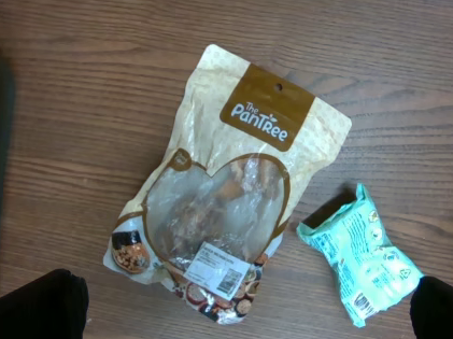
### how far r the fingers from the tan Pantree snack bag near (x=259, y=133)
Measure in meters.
0.220 m

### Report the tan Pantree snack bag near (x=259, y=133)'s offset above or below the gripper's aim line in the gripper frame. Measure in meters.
0.036 m down

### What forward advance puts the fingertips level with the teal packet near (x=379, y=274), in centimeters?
16.7 cm

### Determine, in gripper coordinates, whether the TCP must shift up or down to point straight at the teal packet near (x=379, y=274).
down

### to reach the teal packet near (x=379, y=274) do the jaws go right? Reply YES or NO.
YES

